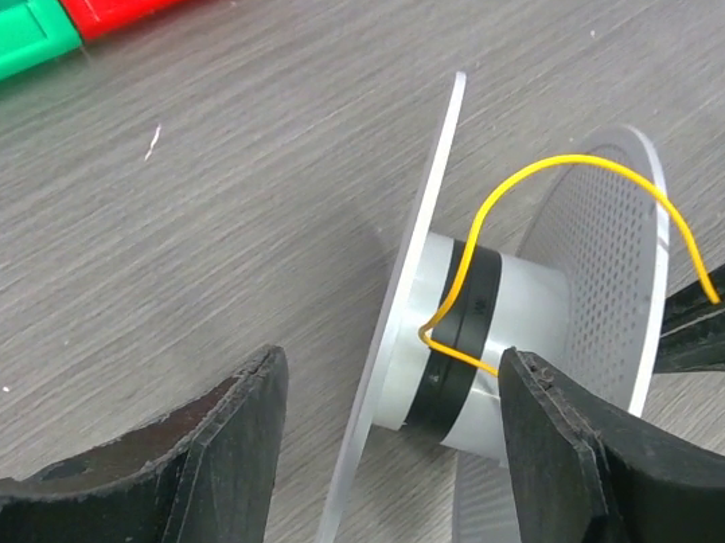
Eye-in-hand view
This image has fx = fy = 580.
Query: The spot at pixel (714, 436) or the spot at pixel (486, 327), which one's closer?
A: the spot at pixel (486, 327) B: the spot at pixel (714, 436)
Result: A
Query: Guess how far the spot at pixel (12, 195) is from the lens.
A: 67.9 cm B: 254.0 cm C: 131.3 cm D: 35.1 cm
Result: D
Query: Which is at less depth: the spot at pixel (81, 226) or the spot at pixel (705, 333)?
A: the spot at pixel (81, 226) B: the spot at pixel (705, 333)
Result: B
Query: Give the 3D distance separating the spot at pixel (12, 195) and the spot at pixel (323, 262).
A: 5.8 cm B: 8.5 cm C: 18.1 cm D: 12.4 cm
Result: C
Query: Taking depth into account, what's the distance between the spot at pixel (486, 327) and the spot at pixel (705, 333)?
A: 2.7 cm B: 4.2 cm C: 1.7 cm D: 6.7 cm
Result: D
